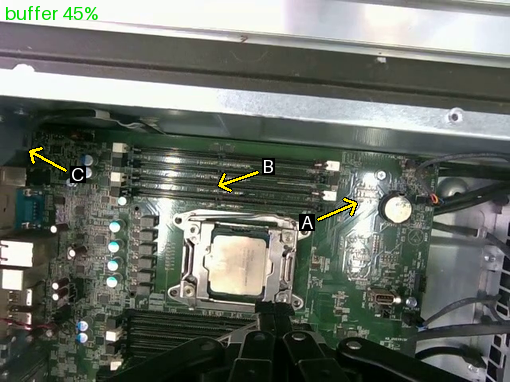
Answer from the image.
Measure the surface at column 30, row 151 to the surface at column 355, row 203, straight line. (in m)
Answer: 0.245 metres
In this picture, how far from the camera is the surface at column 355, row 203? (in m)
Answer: 0.238 metres
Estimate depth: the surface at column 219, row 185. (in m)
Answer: 0.236 metres
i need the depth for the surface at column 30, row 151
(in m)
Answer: 0.231 metres
